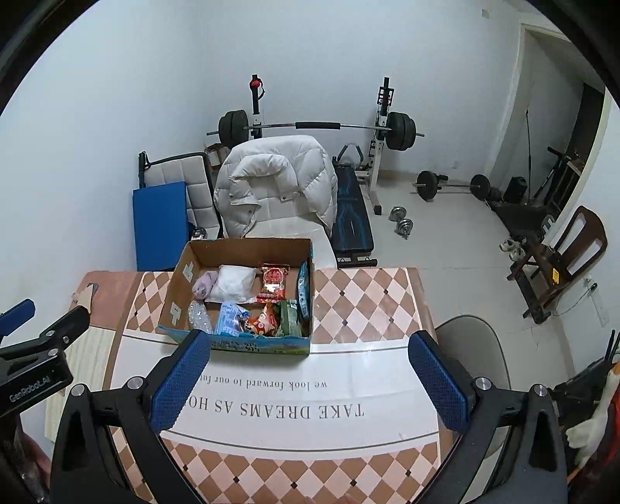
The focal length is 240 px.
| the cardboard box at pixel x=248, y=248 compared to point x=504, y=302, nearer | cardboard box at pixel x=248, y=248 |
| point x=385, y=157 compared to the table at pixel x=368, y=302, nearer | table at pixel x=368, y=302 |
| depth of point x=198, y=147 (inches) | 61.0 |
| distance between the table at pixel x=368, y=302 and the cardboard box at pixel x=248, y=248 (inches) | 12.8 |
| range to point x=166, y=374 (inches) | 2.8 |
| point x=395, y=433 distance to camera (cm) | 37.3 |
